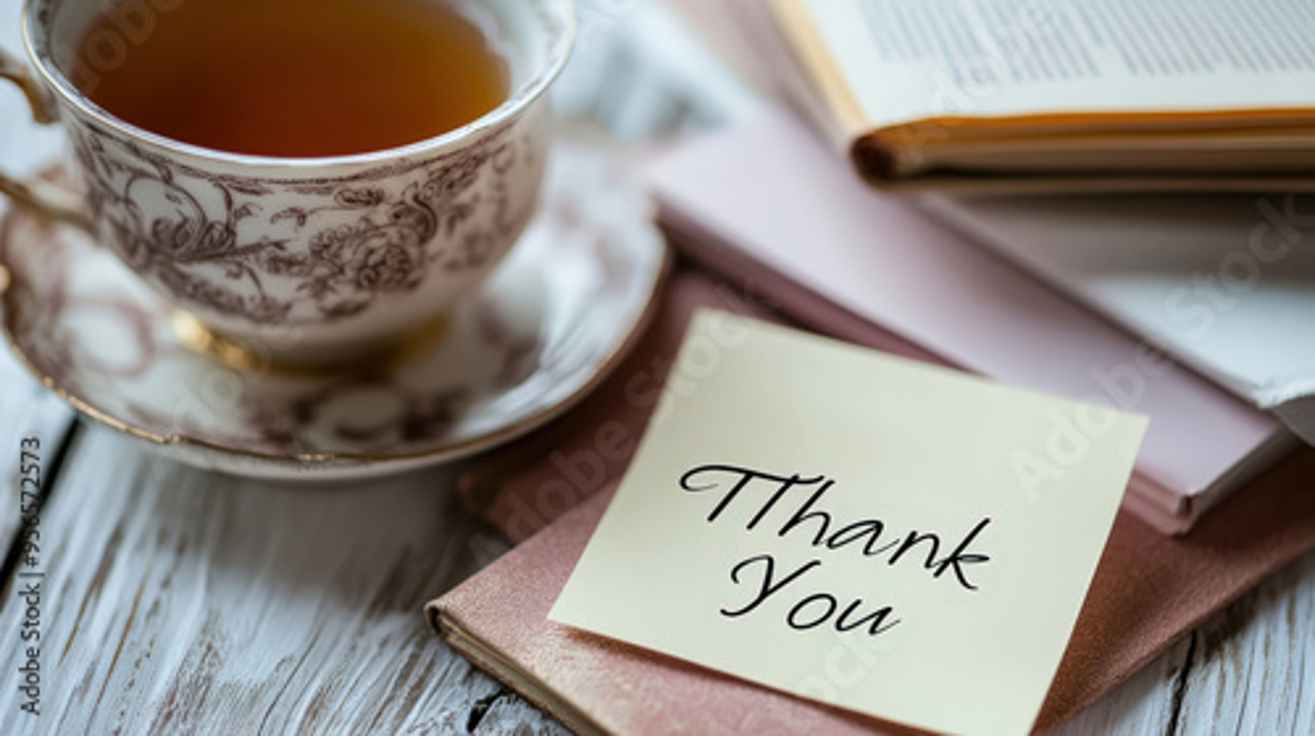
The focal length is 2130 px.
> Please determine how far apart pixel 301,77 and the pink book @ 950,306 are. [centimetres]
12 cm
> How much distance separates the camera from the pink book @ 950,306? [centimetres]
37 cm
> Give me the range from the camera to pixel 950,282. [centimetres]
38 cm
